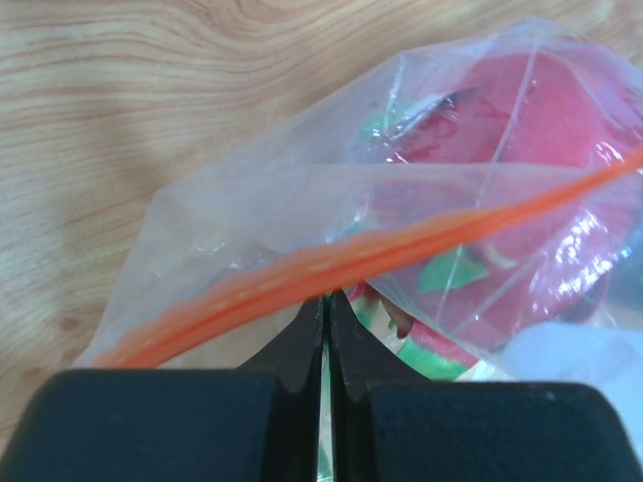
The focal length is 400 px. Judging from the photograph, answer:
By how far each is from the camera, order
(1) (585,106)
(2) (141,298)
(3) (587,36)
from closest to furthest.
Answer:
(2) (141,298) → (1) (585,106) → (3) (587,36)

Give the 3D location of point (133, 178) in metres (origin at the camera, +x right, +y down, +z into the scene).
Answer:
(-0.065, -0.022, 0.139)

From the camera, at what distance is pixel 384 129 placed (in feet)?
0.568

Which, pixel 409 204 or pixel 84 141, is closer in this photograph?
pixel 84 141

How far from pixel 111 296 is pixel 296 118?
96mm

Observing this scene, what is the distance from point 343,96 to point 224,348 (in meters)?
0.116

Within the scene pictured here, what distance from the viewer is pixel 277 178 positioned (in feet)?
0.530

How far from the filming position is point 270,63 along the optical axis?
15.5 centimetres

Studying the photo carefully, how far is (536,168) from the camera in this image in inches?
7.10

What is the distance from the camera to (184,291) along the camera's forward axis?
0.152m

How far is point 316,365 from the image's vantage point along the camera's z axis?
80mm

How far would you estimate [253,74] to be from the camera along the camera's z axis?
0.152 metres

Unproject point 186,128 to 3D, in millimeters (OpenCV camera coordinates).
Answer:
(-48, -40, 145)

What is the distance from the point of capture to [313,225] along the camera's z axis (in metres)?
0.159

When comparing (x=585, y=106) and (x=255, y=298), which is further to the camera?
(x=585, y=106)

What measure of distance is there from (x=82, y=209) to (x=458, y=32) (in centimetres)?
18.3

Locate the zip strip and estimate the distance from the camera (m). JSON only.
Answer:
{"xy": [385, 253], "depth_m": 0.151}

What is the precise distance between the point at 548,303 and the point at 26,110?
0.206 m
